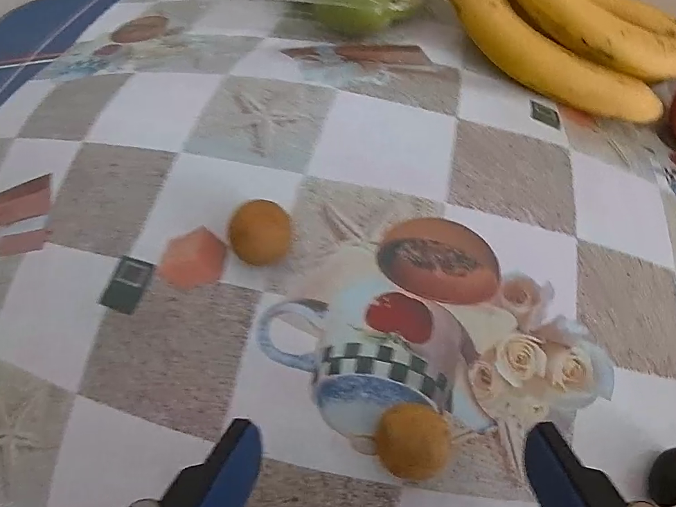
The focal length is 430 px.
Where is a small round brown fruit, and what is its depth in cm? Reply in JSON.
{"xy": [260, 230], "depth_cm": 15.0}
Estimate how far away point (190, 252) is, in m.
0.16
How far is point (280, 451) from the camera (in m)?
0.14
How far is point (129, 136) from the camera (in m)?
0.18
